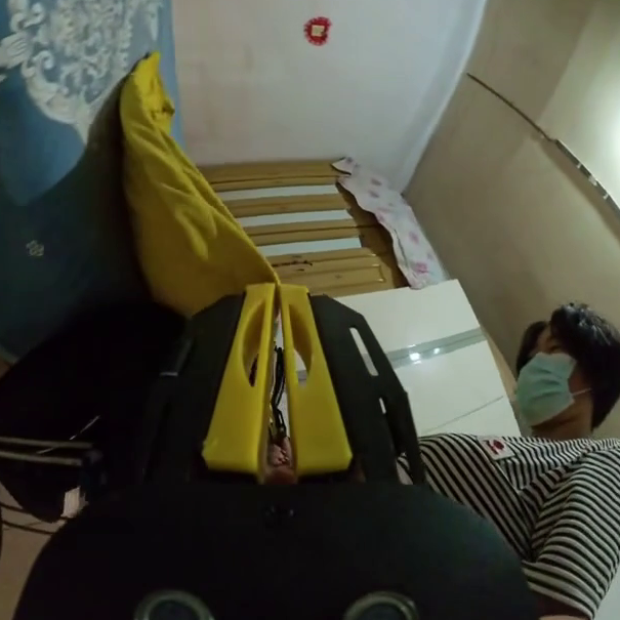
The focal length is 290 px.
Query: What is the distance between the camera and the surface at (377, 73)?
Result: approx. 309.4 cm
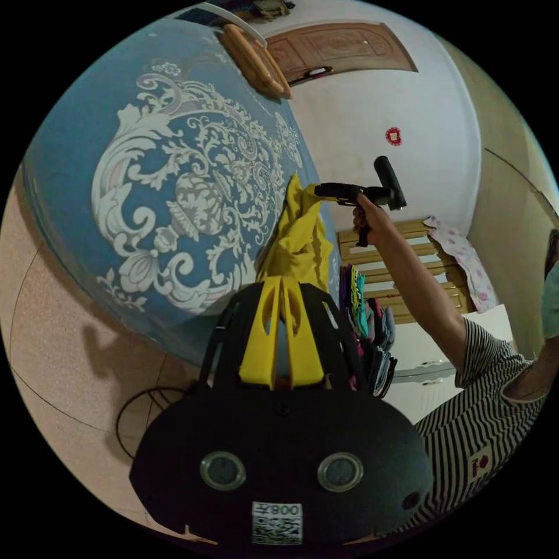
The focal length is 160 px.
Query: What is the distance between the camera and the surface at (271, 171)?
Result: approx. 46.2 cm
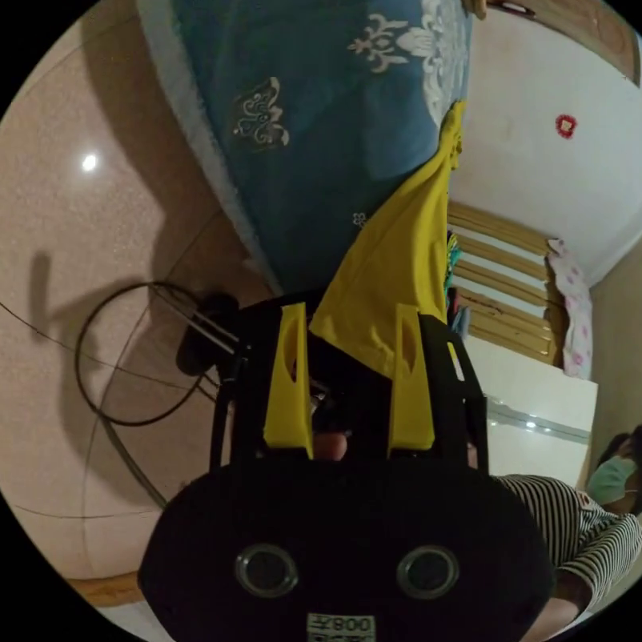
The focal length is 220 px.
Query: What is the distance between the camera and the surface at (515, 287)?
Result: approx. 257.9 cm
